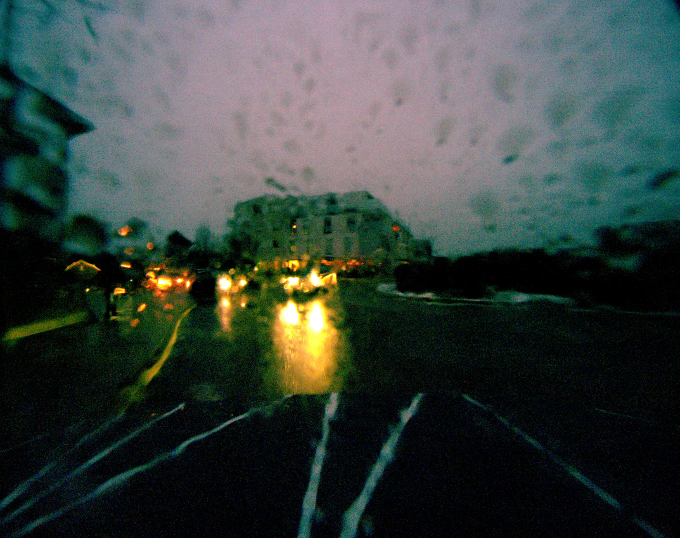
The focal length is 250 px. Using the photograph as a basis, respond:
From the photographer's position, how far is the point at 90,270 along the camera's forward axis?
7014 mm

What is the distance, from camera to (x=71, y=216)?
1004 cm

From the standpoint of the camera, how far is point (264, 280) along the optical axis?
31.2 metres

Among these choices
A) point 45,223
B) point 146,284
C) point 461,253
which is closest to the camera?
point 45,223

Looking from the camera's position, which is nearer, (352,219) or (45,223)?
(45,223)

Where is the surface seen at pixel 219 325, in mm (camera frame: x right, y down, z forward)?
(-3505, 1640, 7343)

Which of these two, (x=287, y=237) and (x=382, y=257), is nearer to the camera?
(x=382, y=257)

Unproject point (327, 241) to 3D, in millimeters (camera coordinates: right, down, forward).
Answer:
(-1928, -4139, 37800)

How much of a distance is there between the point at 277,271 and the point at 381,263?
1454 centimetres

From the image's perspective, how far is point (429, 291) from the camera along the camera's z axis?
40.2 feet

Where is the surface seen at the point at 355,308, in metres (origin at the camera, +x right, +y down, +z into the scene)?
(0.60, 1.50, 9.87)

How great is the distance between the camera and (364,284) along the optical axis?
22.2 m

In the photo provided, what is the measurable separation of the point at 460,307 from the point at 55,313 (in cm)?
1082

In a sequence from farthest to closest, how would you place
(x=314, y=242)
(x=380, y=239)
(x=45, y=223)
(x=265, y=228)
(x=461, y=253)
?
(x=265, y=228)
(x=314, y=242)
(x=380, y=239)
(x=461, y=253)
(x=45, y=223)

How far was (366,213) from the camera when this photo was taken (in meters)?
35.2

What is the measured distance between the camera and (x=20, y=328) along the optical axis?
15.4 feet

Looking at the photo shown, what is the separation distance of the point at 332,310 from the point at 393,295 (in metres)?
3.84

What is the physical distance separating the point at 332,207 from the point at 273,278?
1353 cm

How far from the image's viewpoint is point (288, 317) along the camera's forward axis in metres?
8.42

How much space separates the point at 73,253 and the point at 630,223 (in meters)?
69.7

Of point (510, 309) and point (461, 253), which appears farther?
point (461, 253)

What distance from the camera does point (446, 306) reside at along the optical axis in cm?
907

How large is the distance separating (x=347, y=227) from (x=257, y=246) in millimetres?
13402
